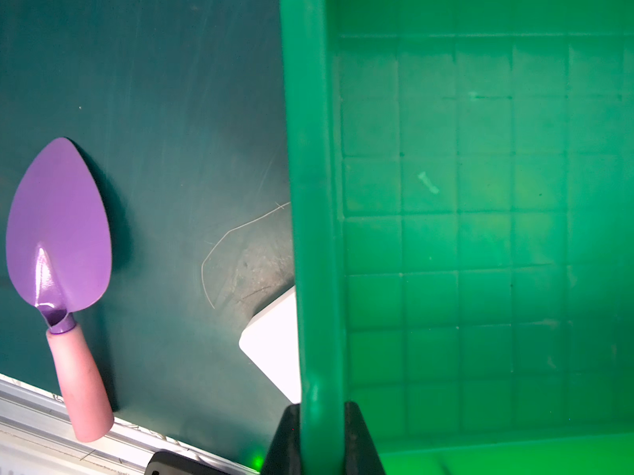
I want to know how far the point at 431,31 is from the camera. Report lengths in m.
0.141m

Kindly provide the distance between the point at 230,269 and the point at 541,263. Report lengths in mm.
200mm

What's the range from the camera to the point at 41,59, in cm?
16.9cm

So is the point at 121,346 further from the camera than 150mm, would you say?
yes

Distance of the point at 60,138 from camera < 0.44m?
yes

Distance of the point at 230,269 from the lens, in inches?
7.7in

